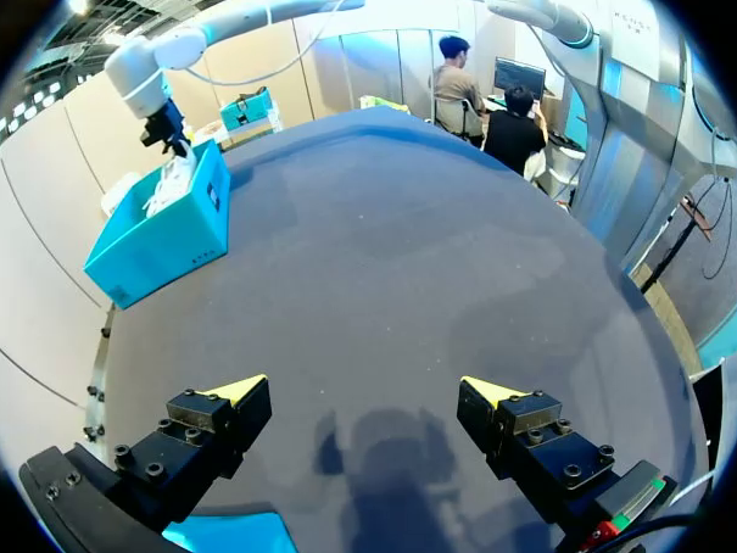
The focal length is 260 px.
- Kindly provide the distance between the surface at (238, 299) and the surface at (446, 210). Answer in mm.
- about 369 millimeters
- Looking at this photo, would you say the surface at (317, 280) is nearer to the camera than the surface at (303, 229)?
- yes
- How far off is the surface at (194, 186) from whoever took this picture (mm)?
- about 326 millimeters
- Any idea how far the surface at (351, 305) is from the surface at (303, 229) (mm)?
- about 181 millimeters
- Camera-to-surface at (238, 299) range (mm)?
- about 347 millimeters
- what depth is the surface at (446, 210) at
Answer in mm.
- about 426 millimeters
